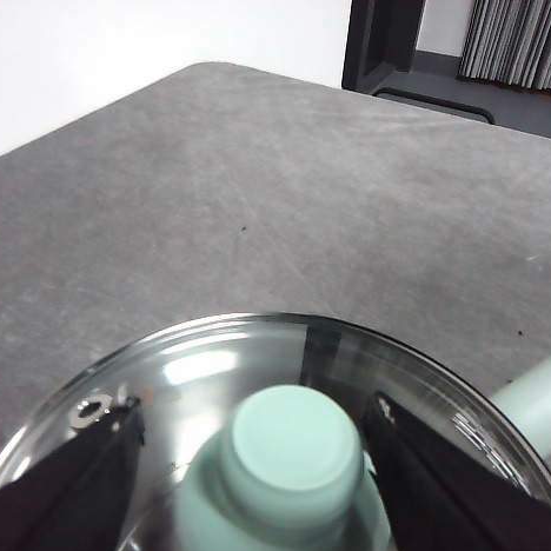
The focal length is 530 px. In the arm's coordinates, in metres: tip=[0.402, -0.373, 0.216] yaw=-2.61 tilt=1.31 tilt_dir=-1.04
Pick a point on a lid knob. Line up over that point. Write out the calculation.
Lid knob: at (294, 442)
Spot straight below the gripper: (260, 411)
Gap right in the image ≈ 0.006 m
Gap up in the image ≈ -0.013 m
Image right, in the arm's axes = (cos(yaw), sin(yaw)) = (cos(-2.61), sin(-2.61)) = (-0.862, -0.507)
Image up, in the arm's axes = (-sin(yaw), cos(yaw)) = (0.507, -0.862)
Move = gap right × image right + gap up × image up = 0.006 × (-0.862, -0.507) + (-0.013) × (0.507, -0.862) = (-0.012, 0.008) m
Goal = tip + move = (0.402, -0.373) + (-0.012, 0.008) = (0.390, -0.365) m
Length of the move = √((-0.012)² + 0.008²) = 0.014 m
Lined up before moving (within 0.02 m)? 0.014 < 0.02, so yes
